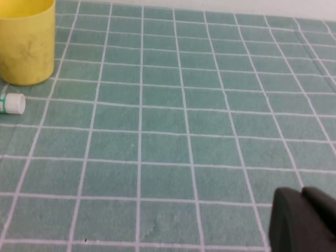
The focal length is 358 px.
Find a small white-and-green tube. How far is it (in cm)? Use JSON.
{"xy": [6, 103], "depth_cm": 32.7}
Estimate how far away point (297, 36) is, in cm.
50.2
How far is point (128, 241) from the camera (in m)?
0.254
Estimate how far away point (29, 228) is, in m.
0.255
